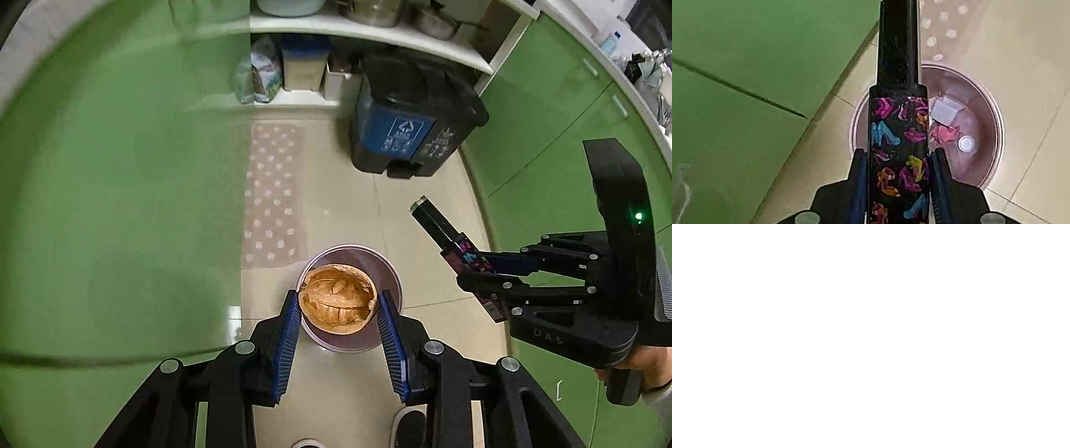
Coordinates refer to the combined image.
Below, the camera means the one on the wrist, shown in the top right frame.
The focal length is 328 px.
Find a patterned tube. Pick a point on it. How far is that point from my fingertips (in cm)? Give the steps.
Where the fingertips would meet: at (898, 169), depth ~ 12.9 cm
Patterned tube: at (898, 160), depth ~ 10.9 cm
Ahead = object depth - fingertip depth = 10.9 - 12.9 = -2.0 cm
Right of the fingertips ~ 0.0 cm
Down from the fingertips ~ -0.9 cm
Straight-line distance = sqrt(ahead**2 + right**2 + down**2) = sqrt((-2.0)**2 + 0.0**2 + (-0.9)**2) = 2.2 cm
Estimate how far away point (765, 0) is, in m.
0.39
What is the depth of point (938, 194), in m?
0.10
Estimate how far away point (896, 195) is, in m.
0.10
